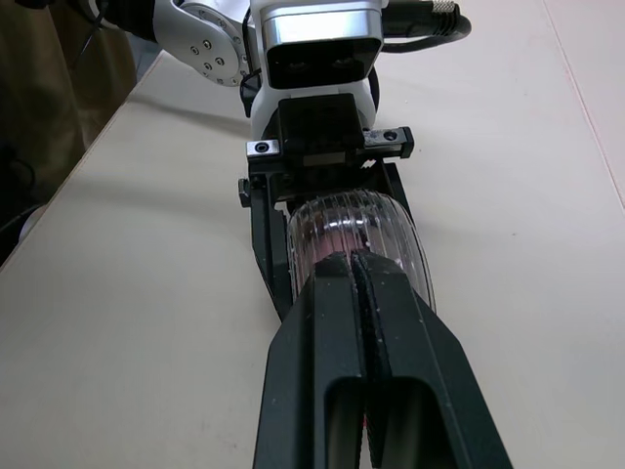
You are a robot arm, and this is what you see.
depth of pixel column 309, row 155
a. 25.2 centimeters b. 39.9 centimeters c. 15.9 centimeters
c
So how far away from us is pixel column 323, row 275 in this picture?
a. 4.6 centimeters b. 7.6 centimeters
b
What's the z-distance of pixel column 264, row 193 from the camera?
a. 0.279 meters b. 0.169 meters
b
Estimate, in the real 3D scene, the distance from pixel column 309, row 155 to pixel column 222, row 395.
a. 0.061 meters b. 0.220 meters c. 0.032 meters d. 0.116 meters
d
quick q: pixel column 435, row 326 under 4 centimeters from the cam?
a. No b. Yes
a
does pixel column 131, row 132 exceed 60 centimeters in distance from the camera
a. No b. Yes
a
